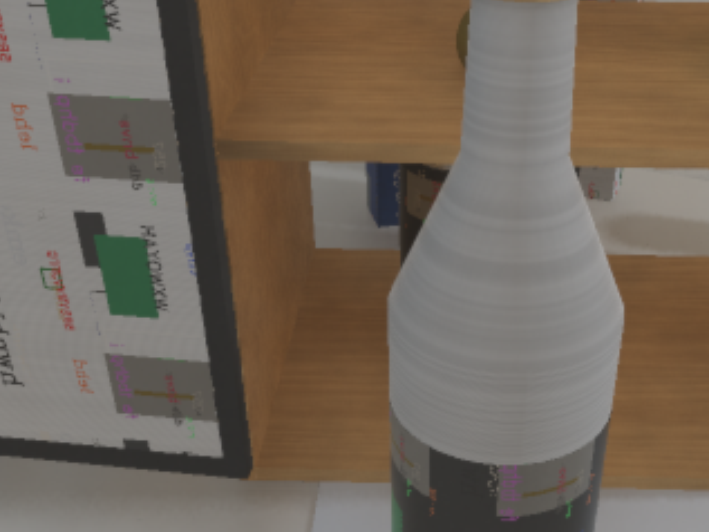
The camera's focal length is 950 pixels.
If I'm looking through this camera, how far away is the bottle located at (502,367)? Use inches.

10.6

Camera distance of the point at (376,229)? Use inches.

30.0

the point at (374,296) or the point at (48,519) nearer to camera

point at (48,519)

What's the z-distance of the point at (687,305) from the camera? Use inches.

24.7

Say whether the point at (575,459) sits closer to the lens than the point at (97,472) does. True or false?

true

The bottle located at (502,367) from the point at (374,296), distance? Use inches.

15.1

